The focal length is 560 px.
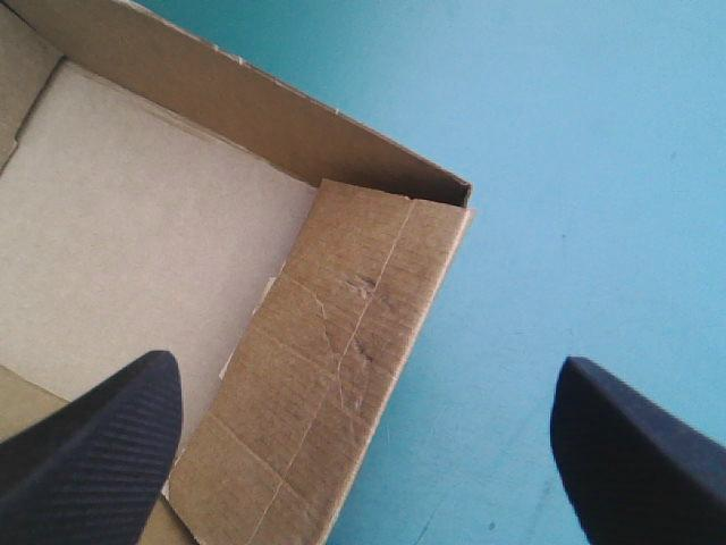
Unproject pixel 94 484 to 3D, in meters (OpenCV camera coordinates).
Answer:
(-0.041, 0.037, 0.087)

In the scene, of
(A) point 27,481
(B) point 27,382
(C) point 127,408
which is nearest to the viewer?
(A) point 27,481

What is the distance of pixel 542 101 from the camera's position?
1.172 feet

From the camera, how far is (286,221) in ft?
1.097

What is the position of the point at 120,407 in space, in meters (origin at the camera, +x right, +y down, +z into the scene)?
(-0.040, 0.027, 0.094)

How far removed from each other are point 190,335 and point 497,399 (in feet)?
0.597

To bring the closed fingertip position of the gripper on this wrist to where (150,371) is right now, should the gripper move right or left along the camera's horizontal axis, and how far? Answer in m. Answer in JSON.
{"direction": "left", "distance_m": 0.041}

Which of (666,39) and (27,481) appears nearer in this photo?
(27,481)

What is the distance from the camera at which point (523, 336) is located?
336mm

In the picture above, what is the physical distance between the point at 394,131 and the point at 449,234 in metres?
0.157

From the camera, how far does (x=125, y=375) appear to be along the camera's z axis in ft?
0.342

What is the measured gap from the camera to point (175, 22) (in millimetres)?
360

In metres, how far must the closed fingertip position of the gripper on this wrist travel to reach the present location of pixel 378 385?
0.088

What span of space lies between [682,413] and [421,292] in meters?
0.218

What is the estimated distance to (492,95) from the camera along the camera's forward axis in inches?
14.07

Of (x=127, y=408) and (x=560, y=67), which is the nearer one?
(x=127, y=408)

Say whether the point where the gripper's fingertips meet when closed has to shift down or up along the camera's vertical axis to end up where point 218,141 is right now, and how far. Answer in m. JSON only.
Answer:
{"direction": "up", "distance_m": 0.095}

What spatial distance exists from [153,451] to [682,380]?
0.323m

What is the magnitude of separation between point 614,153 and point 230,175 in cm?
23.7

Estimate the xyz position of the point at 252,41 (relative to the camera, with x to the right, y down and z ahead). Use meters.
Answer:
(-0.070, -0.130, 0.359)

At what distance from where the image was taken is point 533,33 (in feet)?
1.192

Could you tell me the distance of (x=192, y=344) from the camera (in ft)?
1.050

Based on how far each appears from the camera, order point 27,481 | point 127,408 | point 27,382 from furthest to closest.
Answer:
point 27,382, point 127,408, point 27,481

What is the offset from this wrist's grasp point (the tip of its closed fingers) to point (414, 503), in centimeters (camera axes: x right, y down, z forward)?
(2.8, 11.3, 19.7)

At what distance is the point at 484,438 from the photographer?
1.071 ft

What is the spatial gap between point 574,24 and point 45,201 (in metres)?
0.344
